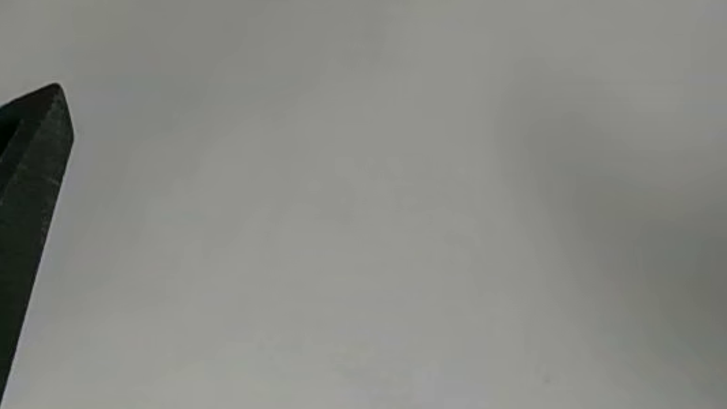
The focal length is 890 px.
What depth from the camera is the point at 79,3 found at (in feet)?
1.226

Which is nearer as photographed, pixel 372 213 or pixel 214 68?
pixel 372 213

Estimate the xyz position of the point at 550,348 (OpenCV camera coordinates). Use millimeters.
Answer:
(60, 46, 294)

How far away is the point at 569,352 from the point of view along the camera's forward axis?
29.1cm

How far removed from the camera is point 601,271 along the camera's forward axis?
0.962ft

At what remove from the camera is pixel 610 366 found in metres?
0.287

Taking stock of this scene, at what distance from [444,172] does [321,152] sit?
47 mm

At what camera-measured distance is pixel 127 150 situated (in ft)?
1.158

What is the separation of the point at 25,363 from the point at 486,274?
185mm

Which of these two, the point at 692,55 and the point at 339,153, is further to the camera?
the point at 339,153

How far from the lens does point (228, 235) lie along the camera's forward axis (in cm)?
33.4

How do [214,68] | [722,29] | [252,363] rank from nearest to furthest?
[722,29]
[252,363]
[214,68]

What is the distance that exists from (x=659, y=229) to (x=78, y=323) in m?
0.217

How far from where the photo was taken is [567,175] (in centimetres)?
30.2

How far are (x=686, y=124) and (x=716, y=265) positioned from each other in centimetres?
4.7

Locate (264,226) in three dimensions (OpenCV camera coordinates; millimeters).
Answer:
(-37, 8, 330)

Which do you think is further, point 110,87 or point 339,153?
point 110,87

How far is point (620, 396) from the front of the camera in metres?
0.285

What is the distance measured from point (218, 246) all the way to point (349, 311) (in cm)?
5.7

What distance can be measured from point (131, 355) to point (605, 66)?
0.202 m

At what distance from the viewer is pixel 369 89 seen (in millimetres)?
328

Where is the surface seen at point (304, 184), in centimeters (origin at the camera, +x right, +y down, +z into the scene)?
(-2.2, -0.8, 32.9)

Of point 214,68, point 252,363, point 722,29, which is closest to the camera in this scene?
point 722,29
